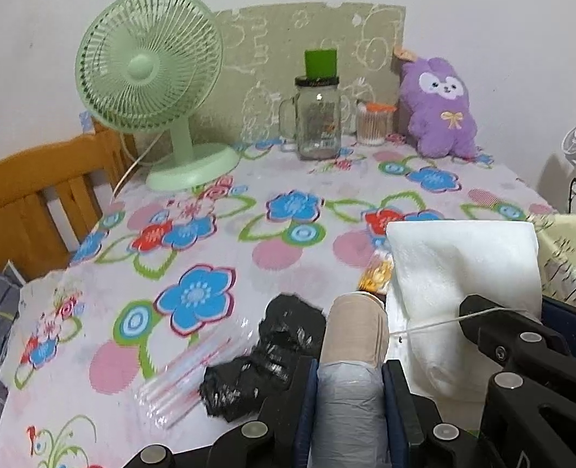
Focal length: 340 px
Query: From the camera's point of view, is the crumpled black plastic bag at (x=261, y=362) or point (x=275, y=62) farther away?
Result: point (x=275, y=62)
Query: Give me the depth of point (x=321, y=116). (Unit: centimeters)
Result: 51.4 cm
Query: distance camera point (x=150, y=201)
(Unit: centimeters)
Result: 50.6 cm
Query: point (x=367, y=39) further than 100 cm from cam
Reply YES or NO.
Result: NO
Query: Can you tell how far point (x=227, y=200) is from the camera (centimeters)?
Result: 46.8 cm
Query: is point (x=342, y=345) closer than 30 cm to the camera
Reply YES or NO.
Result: YES
